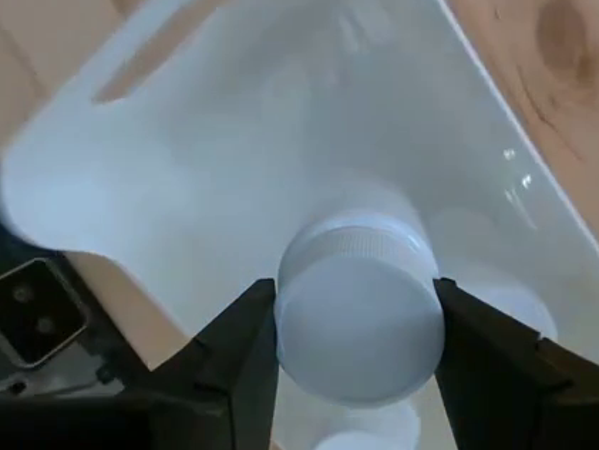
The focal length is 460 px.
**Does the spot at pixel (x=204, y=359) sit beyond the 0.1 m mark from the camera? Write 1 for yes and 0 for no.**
0

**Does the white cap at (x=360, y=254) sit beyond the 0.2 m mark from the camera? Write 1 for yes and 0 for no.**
0

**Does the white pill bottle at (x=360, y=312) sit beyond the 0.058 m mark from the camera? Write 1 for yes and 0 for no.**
1

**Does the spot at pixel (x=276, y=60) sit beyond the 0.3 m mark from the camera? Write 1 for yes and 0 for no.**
0

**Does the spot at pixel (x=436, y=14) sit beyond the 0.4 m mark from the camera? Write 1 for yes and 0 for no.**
0

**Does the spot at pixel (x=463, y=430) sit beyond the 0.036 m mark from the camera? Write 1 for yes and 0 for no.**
1

